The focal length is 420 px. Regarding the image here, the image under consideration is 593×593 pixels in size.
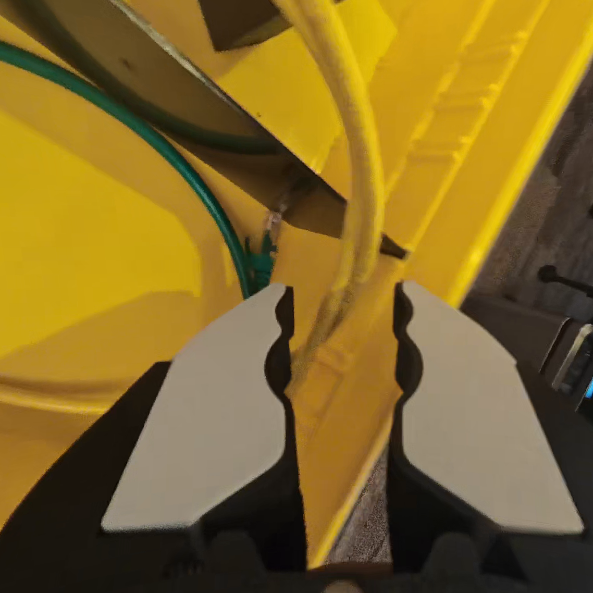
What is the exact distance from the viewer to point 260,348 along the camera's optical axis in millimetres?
98

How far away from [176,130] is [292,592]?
151 millimetres

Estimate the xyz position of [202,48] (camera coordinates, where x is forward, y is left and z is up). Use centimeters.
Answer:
(17.6, 3.5, 9.6)

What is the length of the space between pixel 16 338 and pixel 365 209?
0.14 meters

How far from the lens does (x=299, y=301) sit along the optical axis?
0.19 meters

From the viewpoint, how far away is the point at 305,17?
87mm

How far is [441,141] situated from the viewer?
0.16 metres

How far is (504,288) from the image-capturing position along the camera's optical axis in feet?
4.74

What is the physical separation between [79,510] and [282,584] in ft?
0.11

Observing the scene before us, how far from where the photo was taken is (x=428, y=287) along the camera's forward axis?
140 mm

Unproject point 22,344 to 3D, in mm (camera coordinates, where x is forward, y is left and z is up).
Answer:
(169, 100, -19)

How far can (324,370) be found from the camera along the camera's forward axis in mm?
160

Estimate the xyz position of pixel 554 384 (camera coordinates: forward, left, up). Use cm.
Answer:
(104.6, -70.3, -24.2)

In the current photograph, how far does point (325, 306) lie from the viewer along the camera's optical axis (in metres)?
0.15

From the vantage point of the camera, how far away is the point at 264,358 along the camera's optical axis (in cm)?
9.4
